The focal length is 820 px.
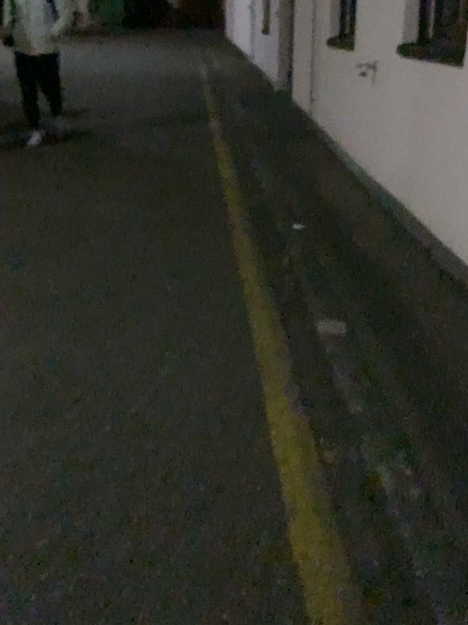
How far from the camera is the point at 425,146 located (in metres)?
4.28

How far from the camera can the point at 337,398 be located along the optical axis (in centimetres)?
297

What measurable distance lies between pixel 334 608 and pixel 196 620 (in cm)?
33

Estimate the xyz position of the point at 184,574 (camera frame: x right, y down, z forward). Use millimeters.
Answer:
(-122, 644, 2094)

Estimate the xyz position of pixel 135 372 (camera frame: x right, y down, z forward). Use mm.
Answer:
(-376, 224, 3145)

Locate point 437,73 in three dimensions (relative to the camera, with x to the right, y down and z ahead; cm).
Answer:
(103, -120, 407)

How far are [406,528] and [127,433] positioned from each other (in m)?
0.94

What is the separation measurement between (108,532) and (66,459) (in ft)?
1.26

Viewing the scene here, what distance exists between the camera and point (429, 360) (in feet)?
10.5

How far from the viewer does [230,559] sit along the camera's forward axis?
2159 millimetres

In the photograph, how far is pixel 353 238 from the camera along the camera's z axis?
15.4 feet

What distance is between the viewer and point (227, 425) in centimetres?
280

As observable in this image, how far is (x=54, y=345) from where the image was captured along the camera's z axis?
10.9ft

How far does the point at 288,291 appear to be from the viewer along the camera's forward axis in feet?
13.0

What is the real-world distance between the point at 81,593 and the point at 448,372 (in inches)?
65.1

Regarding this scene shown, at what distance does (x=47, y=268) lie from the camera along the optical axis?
13.7ft
